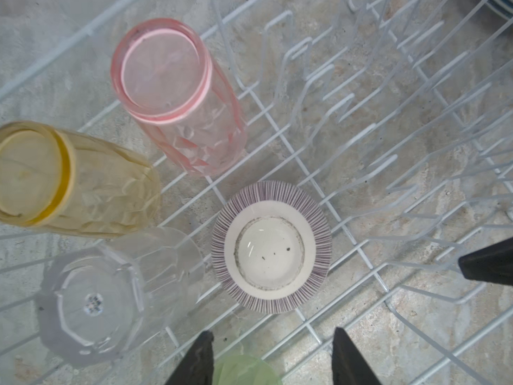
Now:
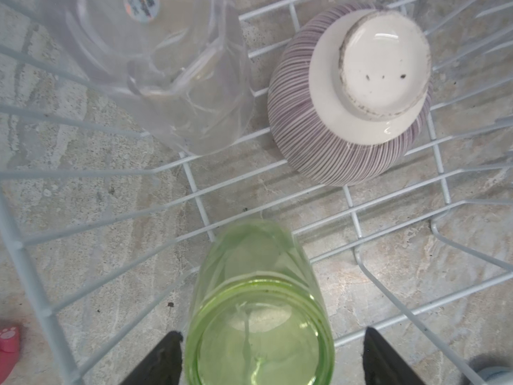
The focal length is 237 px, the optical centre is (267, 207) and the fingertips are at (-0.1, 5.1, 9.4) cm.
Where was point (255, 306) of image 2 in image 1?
out of view
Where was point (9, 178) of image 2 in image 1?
[49, 373]
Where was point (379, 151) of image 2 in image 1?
[294, 296]
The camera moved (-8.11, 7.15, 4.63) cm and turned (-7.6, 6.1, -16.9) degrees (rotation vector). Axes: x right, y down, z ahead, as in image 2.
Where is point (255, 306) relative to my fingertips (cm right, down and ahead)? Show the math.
In image 1: out of view, so can't triangulate
Depth ≈ 9.7 cm
Right of the camera ≈ -0.5 cm
Down from the camera ≈ 3.8 cm
Offset = (right, down, depth) − fingertips = (-0.5, 3.8, 9.7) − (-0.1, 5.1, 9.4) = (-0.4, -1.3, 0.3) cm
Between the fingers? maybe
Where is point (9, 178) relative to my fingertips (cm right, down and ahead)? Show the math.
In image 1: (49, 373)
Lens distortion: small, but non-square pixels can throw off triangulation
Depth ≈ 18.5 cm
Right of the camera = (x − centre x) × depth ÷ focal length = (9 − 267) × 18.5 ÷ 237 = -20.1 cm
Down from the camera = (y − centre y) × depth ÷ focal length = (178 − 207) × 18.5 ÷ 237 = -2.3 cm
Offset = (right, down, depth) − fingertips = (-20.1, -2.3, 18.5) − (-0.1, 5.1, 9.4) = (-20.0, -7.4, 9.1) cm
Between the fingers? no
